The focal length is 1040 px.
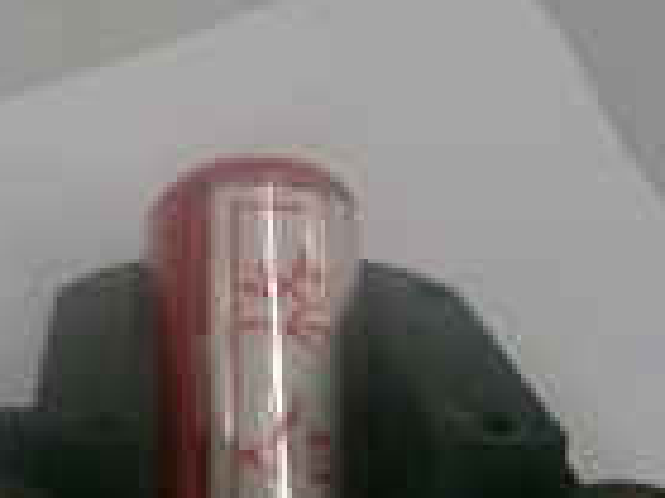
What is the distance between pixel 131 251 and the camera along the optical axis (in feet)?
0.443

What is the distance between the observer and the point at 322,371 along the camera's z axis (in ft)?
0.308

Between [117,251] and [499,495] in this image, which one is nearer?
[499,495]

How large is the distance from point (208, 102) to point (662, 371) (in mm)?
69

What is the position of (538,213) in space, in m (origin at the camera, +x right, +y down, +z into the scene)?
(0.027, -0.005, 0.147)

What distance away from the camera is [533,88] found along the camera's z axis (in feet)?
0.503

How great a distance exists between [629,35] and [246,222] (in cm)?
8.8

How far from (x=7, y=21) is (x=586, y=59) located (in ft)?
0.275

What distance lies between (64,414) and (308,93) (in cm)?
8.0

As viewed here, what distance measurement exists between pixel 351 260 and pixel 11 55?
0.229ft

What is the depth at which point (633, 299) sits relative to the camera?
0.145m

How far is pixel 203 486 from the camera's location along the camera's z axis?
89mm

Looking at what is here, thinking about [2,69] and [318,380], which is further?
[2,69]

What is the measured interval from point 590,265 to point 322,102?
0.042 metres

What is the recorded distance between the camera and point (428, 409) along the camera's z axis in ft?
0.263

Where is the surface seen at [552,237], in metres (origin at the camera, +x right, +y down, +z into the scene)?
(0.029, -0.001, 0.146)

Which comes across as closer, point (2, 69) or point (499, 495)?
point (499, 495)

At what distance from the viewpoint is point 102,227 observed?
0.135 m

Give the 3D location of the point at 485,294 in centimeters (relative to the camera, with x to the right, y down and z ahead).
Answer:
(1.9, 0.6, 14.2)

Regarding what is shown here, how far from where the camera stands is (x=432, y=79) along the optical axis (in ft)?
0.497

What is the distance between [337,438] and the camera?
3.64 inches
